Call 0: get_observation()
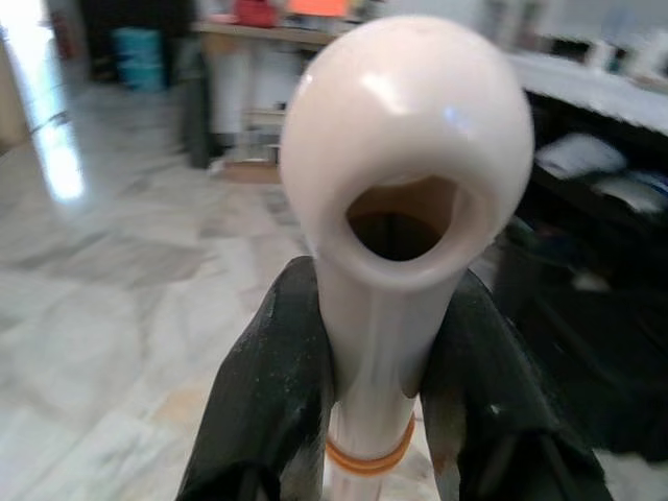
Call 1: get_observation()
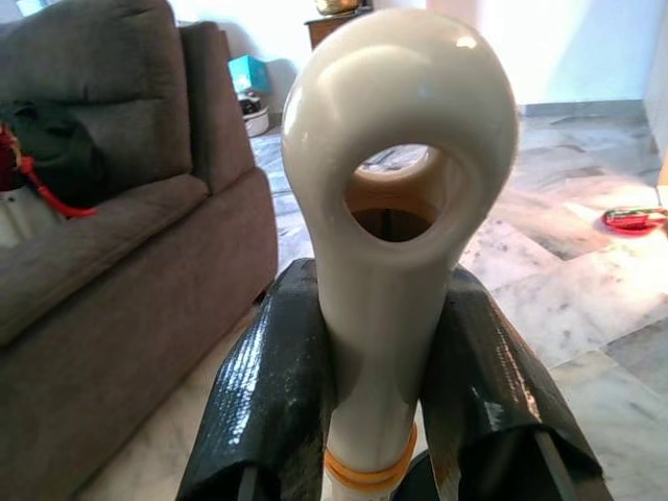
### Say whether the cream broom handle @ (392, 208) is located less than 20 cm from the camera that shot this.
yes

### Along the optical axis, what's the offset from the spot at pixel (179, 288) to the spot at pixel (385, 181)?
-85.7 cm

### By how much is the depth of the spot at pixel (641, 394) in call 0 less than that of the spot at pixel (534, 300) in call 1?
29.4 cm

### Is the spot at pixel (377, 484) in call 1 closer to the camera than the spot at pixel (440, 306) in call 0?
no

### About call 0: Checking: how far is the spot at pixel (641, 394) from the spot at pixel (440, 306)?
105.0 cm

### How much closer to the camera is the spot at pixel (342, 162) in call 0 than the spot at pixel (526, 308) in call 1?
108.3 cm

